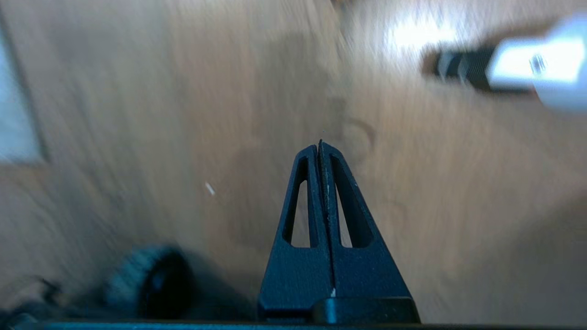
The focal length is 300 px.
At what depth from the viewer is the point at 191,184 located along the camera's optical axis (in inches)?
18.85

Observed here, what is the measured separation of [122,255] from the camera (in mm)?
568

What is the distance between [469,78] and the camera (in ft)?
0.90

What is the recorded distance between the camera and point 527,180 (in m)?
0.37

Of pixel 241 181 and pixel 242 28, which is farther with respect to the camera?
pixel 241 181

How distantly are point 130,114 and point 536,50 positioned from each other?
49.8 cm

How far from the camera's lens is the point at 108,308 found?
411 millimetres

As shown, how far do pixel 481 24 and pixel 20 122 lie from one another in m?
0.69

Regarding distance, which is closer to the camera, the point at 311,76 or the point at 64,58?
the point at 311,76

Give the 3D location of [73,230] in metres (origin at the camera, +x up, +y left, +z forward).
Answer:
(-0.133, 0.430, 0.572)

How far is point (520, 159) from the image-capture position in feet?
1.20

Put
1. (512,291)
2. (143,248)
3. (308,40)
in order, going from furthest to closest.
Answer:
(143,248)
(512,291)
(308,40)

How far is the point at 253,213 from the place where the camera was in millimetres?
473

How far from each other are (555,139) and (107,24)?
60.7cm

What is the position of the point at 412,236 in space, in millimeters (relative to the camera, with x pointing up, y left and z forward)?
(-108, -176, 431)

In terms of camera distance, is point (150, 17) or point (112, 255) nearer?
point (150, 17)

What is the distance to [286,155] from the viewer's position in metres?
0.43

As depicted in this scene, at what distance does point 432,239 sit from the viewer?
0.43 m

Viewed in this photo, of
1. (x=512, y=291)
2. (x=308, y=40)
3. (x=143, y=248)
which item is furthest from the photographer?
(x=143, y=248)

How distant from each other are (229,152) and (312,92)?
0.503ft

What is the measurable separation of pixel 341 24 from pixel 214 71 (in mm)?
180

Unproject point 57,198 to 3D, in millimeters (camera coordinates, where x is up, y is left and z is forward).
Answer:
(-69, 445, 552)

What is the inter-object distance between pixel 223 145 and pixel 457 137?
32.3 cm
